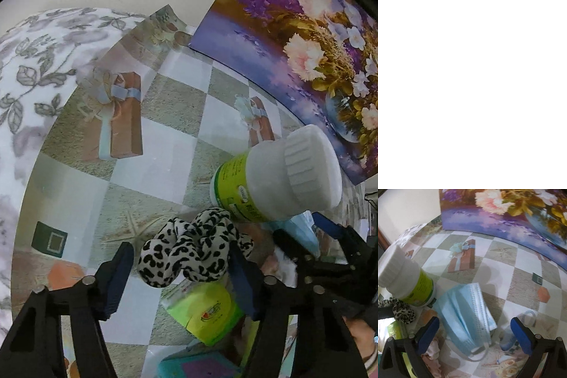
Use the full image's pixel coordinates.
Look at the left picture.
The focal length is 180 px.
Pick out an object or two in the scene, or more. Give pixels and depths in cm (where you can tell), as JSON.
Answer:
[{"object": "green label", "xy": [235, 186], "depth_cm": 12.4}, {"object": "teal sponge", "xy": [196, 366]}, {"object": "flower painting", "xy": [323, 64]}, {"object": "green tissue pack", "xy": [204, 311], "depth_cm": 11.5}, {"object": "black-and-white leopard scrunchie", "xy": [193, 250], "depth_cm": 10.2}]

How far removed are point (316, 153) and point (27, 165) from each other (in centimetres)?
20.3

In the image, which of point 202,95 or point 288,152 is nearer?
point 288,152

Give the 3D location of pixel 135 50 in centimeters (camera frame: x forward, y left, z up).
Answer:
(14.8, 5.5, 15.6)

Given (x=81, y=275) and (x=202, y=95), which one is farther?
(x=202, y=95)

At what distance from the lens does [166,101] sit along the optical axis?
0.543ft

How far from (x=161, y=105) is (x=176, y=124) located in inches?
1.02

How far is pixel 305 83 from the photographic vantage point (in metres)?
0.210

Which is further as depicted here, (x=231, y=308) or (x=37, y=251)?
(x=231, y=308)

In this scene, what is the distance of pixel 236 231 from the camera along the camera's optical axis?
4.90 inches

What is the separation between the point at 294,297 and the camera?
6.1 cm

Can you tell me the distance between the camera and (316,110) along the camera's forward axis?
247mm

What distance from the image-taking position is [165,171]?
5.92 inches

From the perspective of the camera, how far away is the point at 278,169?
9.2 centimetres

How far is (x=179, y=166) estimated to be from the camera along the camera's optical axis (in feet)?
0.514

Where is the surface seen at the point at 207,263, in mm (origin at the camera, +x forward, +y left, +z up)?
(103, -12, -46)

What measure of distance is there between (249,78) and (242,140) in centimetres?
12.9

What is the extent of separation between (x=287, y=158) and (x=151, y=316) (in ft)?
0.504
